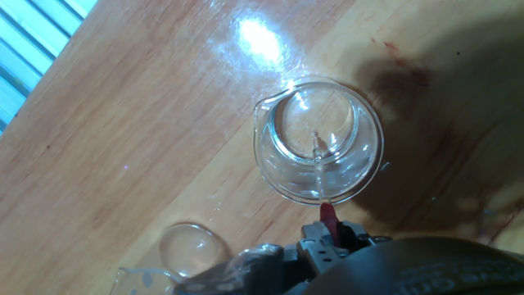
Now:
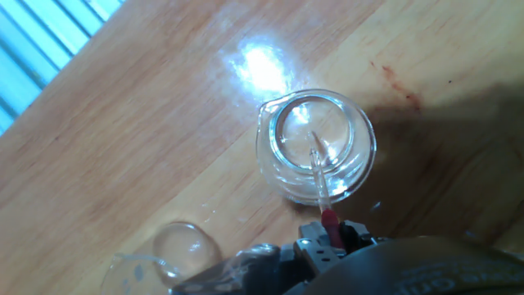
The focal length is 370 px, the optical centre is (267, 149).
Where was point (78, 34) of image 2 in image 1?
[57, 35]
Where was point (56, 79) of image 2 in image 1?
[39, 84]
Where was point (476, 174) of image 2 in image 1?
[491, 150]
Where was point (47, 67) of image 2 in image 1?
[29, 73]
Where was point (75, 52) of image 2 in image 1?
[56, 55]
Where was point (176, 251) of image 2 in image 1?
[183, 251]
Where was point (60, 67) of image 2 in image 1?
[43, 72]
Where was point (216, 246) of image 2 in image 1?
[224, 243]
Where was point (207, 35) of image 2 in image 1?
[193, 24]
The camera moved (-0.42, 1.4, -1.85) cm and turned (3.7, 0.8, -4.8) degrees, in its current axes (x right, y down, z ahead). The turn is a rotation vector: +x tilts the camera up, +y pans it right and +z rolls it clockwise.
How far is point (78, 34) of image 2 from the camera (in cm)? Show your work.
Same point in image 1: (57, 35)
Lens distortion: small
Without the rotation = (57, 35) rotated by (-3.7, -0.8, 4.8) degrees = (63, 43)
Parallax in x = 63 - 78 = -15 px
Pixels from centre = 63 - 267 = -204 px
Depth = (focal length * move right - pixels from centre * move ahead) / parallax = (370 * (-0.42) - (-204) * (-1.85)) / (-15) = (-155.4 - 377.4) / (-15) = -532.8 / (-15) = 35.5 cm
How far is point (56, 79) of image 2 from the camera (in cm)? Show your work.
Same point in image 1: (39, 84)
Lens distortion: small
Without the rotation = (39, 84) rotated by (-3.7, -0.8, 4.8) degrees = (40, 89)
Parallax in x = 40 - 56 = -16 px
Pixels from centre = 40 - 267 = -227 px
Depth = (focal length * move right - pixels from centre * move ahead) / parallax = (370 * (-0.42) - (-227) * (-1.85)) / (-16) = (-155.4 - 419.95) / (-16) = -575.35 / (-16) = 36.0 cm
